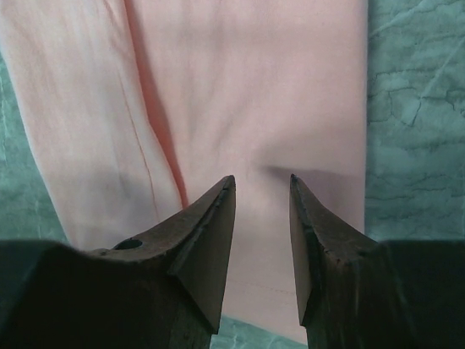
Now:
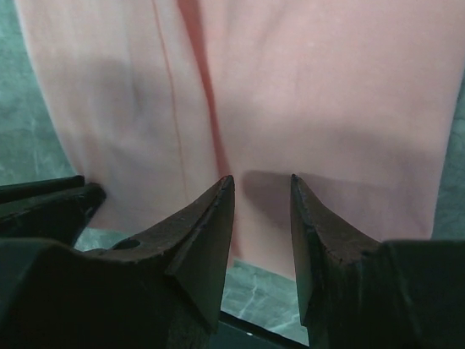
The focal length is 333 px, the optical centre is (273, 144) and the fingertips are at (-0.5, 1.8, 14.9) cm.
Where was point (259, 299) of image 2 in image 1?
[240, 346]
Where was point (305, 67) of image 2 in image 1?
[252, 163]
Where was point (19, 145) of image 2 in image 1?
[24, 222]
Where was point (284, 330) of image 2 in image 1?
out of view
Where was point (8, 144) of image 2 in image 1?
[14, 222]
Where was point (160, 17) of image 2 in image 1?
[138, 126]
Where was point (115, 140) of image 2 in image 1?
[106, 220]
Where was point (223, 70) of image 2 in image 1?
[190, 165]
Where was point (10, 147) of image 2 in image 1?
[16, 224]
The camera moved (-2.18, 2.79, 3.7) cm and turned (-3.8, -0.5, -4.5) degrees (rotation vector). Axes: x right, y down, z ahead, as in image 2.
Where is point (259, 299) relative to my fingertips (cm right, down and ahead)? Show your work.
Same point in image 1: (240, 346)
Lens distortion: small
Corrected for the turn = (240, 346) rotated by (3.8, 0.5, 4.5) degrees = (230, 314)
Shift in x = 230 - 259 = -29 px
Pixels from centre = 230 - 273 = -43 px
Depth = (focal length * move right - pixels from centre * move ahead) / shift = (333 * (-2.18) - (-43) * 3.7) / (-29) = (-725.94 - (-159.1)) / (-29) = -566.84 / (-29) = 19.5 cm
Right of the camera = (x - centre x) * depth / focal length = (259 - 273) * 19.5 / 333 = -0.8 cm
Down from the camera = (y - centre y) * depth / focal length = (299 - 144) * 19.5 / 333 = 9.1 cm
From the fingertips = (right, down, depth) - fingertips = (-0.8, 9.1, 19.5) - (-0.5, 1.8, 14.9) = (-0.3, 7.3, 4.6) cm
Between the fingers? no
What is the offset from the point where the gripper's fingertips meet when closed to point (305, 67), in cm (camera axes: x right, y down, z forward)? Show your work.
Same point in image 1: (252, 163)
Lens distortion: small
Corrected for the turn = (252, 163) rotated by (3.8, 0.5, 4.5) degrees = (254, 139)
Shift in y = 139 - 67 = 72 px
Pixels from centre = 139 - 144 = -5 px
Depth = (focal length * move down - pixels from centre * move ahead) / shift = (333 * 2.79 - (-5) * 3.7) / 72 = (929.07 - (-18.5)) / 72 = 947.57 / 72 = 13.2 cm
Right of the camera = (x - centre x) * depth / focal length = (305 - 273) * 13.2 / 333 = 1.3 cm
Down from the camera = (y - centre y) * depth / focal length = (67 - 144) * 13.2 / 333 = -3.1 cm
From the fingertips = (right, down, depth) - fingertips = (1.3, -3.1, 13.2) - (-0.5, 1.8, 14.9) = (1.8, -4.9, -1.7) cm
Between the fingers? no
